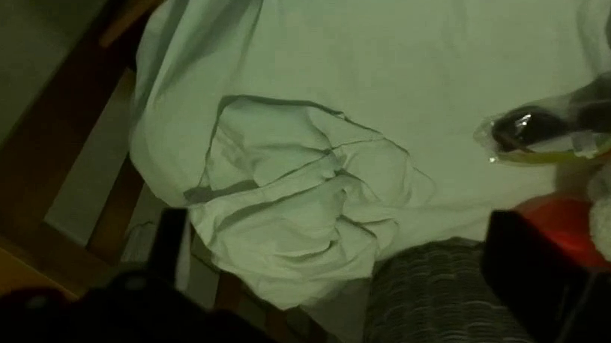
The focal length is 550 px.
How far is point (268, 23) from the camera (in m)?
0.515
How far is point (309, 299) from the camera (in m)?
0.690
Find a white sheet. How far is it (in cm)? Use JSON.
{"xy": [378, 17], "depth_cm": 48.1}
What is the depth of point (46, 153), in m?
0.609
